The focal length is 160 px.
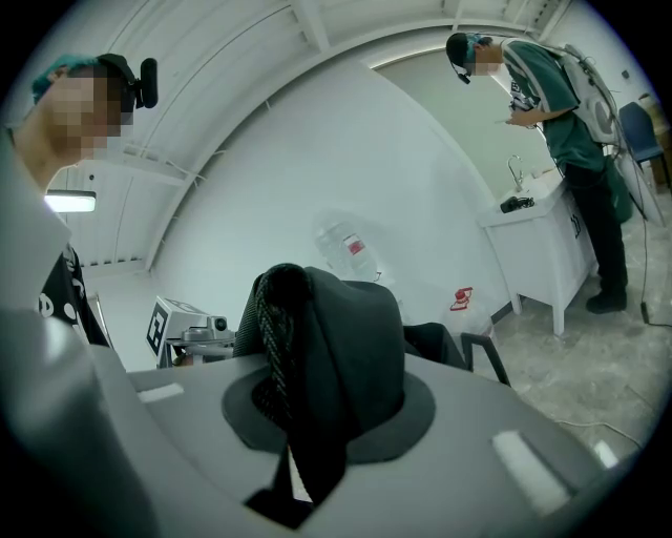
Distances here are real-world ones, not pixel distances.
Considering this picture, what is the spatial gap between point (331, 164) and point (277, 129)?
667mm

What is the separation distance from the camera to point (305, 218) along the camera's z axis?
1.141 meters

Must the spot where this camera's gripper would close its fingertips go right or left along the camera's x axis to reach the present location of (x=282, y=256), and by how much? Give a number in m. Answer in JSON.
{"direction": "left", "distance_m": 0.398}

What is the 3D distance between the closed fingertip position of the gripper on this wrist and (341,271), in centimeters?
80.4

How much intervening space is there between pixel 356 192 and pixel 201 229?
1.650 m

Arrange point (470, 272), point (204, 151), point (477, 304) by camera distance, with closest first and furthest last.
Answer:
point (477, 304), point (470, 272), point (204, 151)

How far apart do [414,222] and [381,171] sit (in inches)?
16.35

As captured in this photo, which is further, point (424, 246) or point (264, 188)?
point (264, 188)

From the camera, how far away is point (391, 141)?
3.080 ft

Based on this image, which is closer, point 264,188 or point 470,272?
point 470,272

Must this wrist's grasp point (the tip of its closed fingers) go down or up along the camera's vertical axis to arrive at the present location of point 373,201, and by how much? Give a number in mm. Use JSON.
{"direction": "up", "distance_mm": 500}

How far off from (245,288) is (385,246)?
124.7cm

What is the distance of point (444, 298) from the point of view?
985 mm

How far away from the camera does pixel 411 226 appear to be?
989mm

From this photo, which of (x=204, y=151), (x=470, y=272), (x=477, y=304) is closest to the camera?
(x=477, y=304)

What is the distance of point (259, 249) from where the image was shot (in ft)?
4.122

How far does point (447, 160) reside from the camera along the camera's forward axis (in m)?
0.869

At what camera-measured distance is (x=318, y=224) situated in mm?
928

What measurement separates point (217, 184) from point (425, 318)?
2231 mm

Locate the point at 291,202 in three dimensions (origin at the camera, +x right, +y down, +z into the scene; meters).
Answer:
(-0.331, -0.495, 1.150)

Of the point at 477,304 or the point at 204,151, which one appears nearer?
the point at 477,304

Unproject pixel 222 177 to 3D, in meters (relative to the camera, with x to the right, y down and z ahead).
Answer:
(-1.135, -0.906, 1.285)

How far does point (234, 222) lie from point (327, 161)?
38.03 inches

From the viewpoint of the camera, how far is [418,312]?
1.037 metres

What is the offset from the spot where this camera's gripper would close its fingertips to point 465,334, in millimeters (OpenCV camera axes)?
(476, 190, 343)

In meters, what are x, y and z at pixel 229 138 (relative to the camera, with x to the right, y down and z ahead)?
(-1.099, -1.345, 1.210)

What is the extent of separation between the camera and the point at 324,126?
1.023 meters
